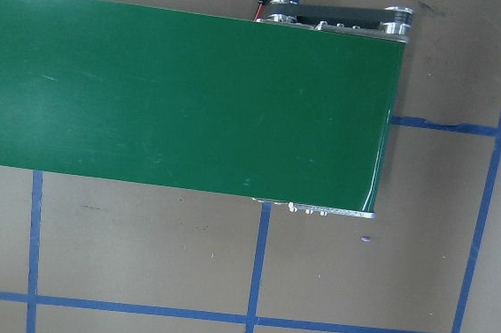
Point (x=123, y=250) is 0 mm above the table.
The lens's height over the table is 434 mm.
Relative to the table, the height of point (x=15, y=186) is 0 mm.
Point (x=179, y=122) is 69 mm above the table.
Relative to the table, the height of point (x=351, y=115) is 68 mm.
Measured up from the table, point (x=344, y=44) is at 69 mm.
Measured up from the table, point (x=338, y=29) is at 64 mm.
